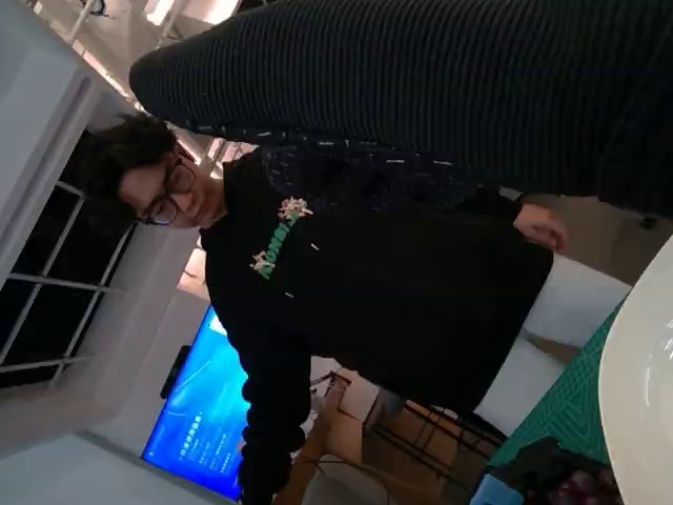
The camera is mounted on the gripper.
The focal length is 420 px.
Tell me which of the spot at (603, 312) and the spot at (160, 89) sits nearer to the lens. spot at (160, 89)
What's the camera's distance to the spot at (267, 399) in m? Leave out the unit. 0.78
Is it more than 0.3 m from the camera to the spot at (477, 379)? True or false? true
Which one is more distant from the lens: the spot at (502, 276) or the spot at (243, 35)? spot at (502, 276)
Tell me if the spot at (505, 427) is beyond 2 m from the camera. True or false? false
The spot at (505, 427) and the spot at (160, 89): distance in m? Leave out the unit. 0.78
